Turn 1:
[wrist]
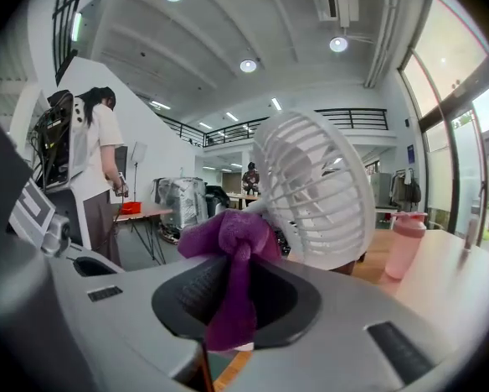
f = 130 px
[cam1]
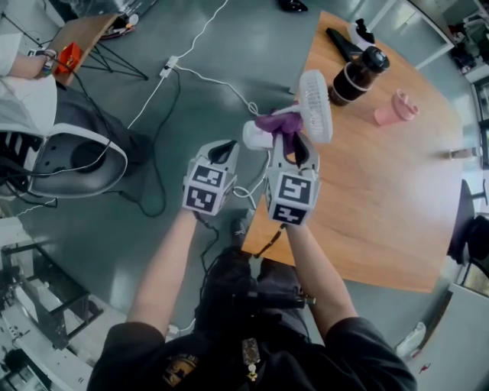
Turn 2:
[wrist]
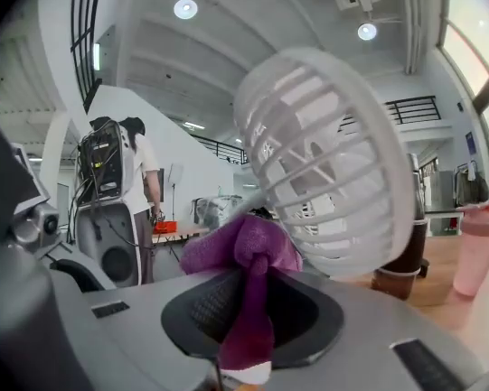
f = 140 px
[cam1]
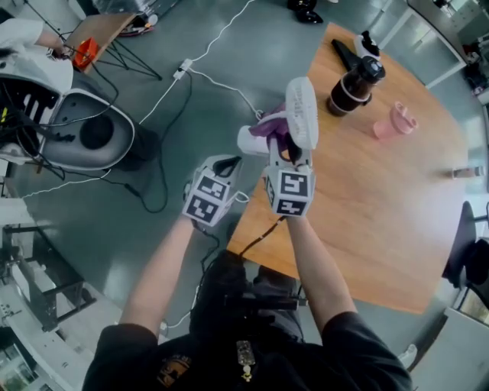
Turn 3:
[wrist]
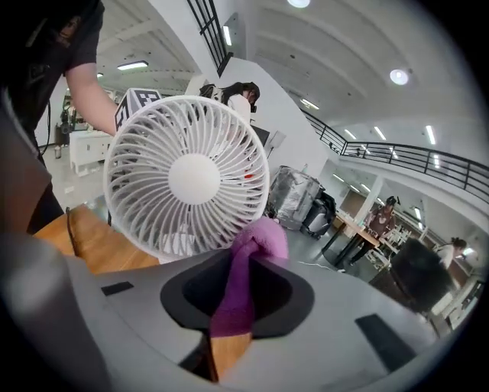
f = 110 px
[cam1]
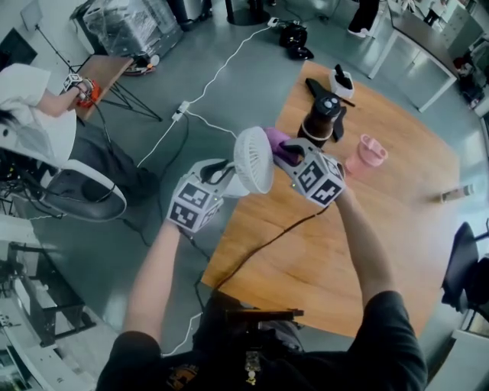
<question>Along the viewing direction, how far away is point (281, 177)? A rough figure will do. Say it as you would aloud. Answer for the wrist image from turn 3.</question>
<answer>two hundred three centimetres</answer>
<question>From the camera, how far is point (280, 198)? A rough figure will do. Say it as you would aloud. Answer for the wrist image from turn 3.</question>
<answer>one hundred ninety-eight centimetres</answer>
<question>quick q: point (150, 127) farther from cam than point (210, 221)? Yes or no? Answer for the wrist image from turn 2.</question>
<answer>yes</answer>
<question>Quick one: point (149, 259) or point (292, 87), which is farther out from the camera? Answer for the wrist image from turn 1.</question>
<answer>point (292, 87)</answer>
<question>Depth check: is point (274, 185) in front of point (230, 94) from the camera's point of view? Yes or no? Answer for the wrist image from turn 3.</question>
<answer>no</answer>
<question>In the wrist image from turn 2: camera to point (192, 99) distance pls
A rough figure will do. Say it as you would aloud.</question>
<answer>five hundred twenty-eight centimetres</answer>
